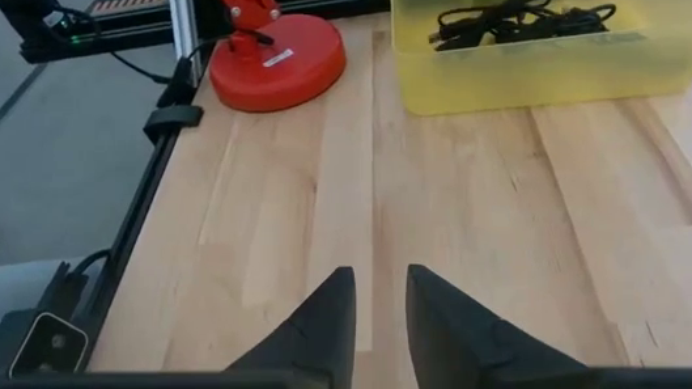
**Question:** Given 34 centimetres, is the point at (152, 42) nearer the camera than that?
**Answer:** no

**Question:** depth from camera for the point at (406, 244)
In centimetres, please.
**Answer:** 30.3 centimetres

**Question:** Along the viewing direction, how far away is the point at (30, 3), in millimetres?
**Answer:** 532 millimetres

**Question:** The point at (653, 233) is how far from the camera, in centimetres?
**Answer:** 27.7 centimetres

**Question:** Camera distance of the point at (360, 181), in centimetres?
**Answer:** 34.8 centimetres

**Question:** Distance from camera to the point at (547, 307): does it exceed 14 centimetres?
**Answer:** yes

